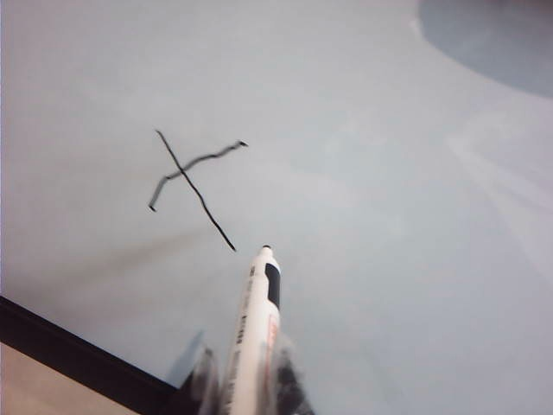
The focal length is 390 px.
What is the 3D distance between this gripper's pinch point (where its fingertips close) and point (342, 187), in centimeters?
17.3

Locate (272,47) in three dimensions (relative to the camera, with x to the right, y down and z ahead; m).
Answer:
(-0.005, -0.098, 0.243)

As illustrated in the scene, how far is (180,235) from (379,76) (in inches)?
7.16

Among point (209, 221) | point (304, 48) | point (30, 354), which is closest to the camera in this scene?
point (304, 48)

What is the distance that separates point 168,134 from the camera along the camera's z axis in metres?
0.277

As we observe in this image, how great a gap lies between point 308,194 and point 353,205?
30 millimetres

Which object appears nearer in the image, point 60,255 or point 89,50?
point 89,50

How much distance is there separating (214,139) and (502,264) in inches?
7.98

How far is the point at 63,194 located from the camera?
31.8 cm

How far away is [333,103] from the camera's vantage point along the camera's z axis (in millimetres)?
243

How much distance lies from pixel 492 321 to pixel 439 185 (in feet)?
0.339

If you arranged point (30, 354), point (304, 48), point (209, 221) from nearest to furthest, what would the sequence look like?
point (304, 48)
point (209, 221)
point (30, 354)

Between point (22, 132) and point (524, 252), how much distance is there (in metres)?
0.369

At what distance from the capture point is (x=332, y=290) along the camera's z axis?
0.284 metres

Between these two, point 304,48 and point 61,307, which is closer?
point 304,48

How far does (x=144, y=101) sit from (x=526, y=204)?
0.833 ft

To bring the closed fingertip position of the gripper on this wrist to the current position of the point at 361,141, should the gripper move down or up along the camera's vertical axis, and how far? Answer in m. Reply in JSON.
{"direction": "up", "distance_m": 0.077}

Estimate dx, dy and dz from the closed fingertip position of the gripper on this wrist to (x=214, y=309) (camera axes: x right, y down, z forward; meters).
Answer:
(-0.045, 0.046, 0.221)

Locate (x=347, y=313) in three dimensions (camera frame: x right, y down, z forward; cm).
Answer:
(4.8, 7.8, 28.7)

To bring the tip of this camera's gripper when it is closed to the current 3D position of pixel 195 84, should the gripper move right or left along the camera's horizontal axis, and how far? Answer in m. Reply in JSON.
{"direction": "left", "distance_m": 0.048}

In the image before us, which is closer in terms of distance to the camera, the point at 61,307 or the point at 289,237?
the point at 289,237

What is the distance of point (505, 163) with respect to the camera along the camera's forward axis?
22.8cm

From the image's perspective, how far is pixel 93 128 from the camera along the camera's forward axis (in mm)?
292

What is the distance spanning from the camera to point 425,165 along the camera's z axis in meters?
0.238

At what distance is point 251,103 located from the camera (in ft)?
0.838

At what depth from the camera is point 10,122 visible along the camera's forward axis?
0.309 m

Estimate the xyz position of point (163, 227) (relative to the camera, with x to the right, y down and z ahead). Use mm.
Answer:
(-91, 17, 303)
